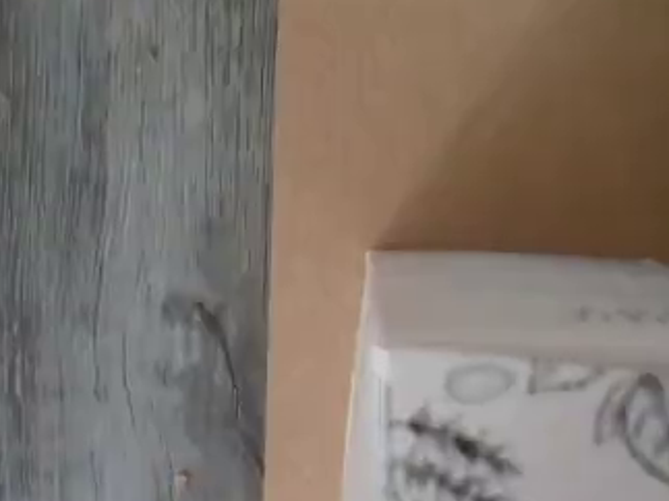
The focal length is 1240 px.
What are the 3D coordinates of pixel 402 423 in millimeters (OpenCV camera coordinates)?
(6, 14, 104)

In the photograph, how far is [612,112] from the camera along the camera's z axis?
28.4 cm

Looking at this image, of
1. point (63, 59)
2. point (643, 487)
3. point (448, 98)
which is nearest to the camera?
point (643, 487)

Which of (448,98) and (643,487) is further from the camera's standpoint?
(448,98)

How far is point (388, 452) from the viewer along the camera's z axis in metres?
0.105

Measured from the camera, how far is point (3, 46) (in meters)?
0.354

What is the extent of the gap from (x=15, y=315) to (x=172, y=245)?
0.050m

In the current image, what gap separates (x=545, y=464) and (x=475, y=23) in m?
0.196

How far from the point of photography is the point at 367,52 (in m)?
0.286

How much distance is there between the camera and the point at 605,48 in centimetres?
28.4

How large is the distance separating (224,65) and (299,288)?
0.093 m

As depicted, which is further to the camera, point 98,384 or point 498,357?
point 98,384

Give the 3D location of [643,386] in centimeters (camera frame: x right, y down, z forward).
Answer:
(2.5, 1.1, 10.1)

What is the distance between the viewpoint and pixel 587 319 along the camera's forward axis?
12.7cm

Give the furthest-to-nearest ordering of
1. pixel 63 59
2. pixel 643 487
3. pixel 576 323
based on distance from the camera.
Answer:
pixel 63 59 → pixel 576 323 → pixel 643 487

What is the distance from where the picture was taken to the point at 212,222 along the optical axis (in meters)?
0.359

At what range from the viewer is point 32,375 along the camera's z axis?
0.360m

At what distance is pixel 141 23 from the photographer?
354 mm

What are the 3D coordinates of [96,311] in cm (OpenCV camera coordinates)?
(-6.9, 1.8, 36.0)

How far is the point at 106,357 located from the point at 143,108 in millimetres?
73

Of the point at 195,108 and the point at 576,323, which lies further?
the point at 195,108

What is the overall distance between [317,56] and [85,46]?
9.7 centimetres
